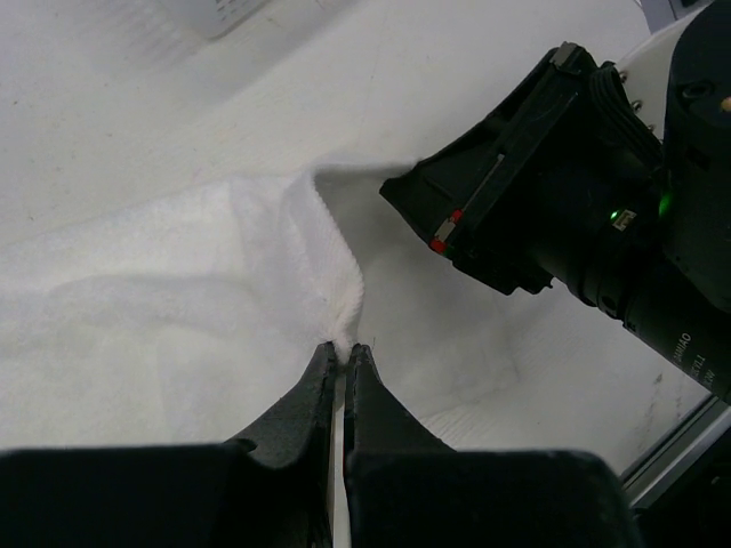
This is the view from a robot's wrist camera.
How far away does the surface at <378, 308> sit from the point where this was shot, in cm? 31.5 cm or so.
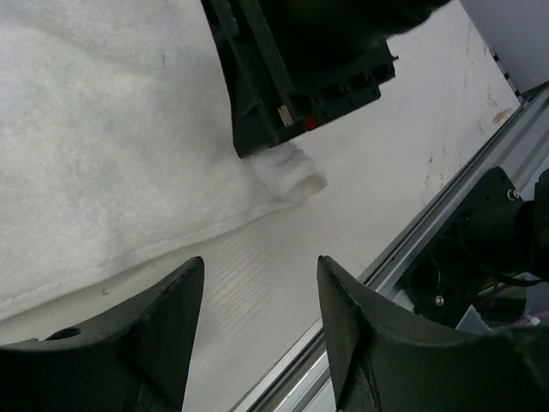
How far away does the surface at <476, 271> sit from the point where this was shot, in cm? 31.1 cm or so.
